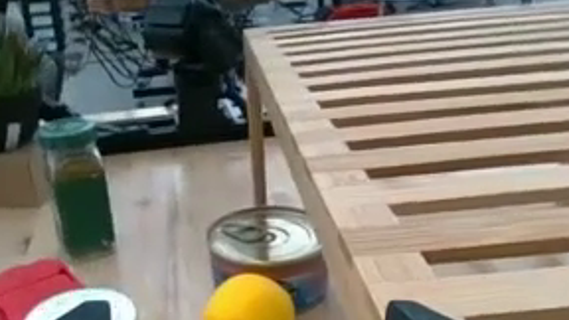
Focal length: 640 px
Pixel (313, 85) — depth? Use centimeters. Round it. 29
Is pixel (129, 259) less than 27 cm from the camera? No
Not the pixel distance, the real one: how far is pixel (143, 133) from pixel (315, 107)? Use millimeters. 508
